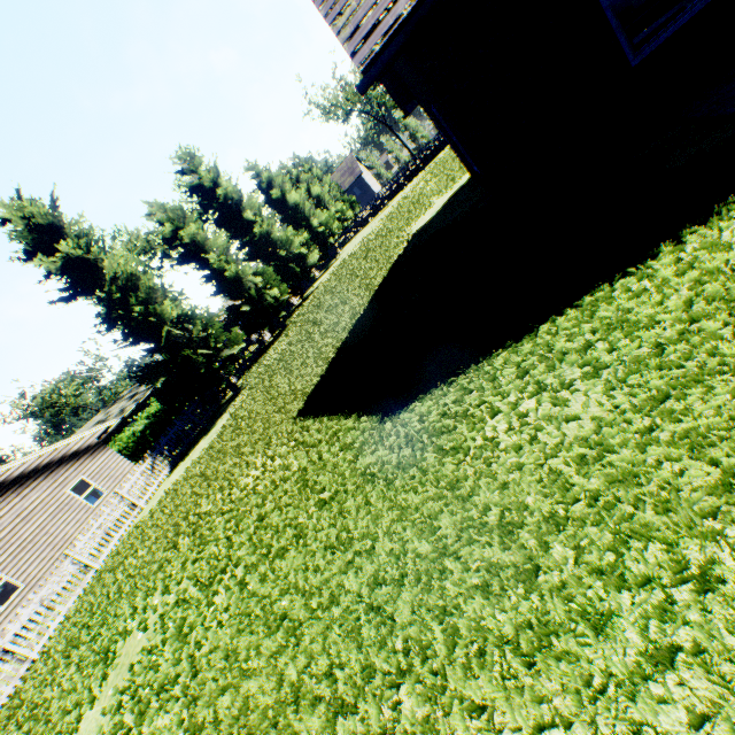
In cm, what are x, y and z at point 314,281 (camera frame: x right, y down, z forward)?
(-586, -939, 4034)

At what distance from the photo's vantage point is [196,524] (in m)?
7.61

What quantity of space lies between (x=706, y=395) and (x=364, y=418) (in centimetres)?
379

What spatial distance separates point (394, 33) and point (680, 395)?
5550mm

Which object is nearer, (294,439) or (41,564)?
(294,439)

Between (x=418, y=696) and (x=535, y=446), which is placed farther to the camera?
(x=535, y=446)

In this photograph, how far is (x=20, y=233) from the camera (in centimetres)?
1457

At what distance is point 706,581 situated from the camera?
1.70 meters

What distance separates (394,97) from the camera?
42.8ft

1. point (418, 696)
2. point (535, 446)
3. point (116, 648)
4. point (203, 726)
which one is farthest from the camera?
point (116, 648)

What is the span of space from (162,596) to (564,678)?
22.2ft

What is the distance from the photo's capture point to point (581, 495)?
7.92 feet

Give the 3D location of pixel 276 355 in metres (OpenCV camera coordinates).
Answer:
(-4.28, -0.56, 17.22)

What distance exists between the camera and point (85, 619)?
9086mm

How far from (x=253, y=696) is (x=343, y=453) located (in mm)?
2627

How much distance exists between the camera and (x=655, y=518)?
2043 mm

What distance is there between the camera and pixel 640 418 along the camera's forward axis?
98.1 inches

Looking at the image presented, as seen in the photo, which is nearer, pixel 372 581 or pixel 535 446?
pixel 535 446

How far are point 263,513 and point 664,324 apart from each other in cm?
547

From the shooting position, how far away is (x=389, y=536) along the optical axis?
11.0 ft

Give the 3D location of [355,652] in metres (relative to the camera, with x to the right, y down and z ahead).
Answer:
(-0.09, 2.16, 2.78)

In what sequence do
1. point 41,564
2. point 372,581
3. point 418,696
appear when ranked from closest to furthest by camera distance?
point 418,696 < point 372,581 < point 41,564

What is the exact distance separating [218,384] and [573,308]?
16209 mm
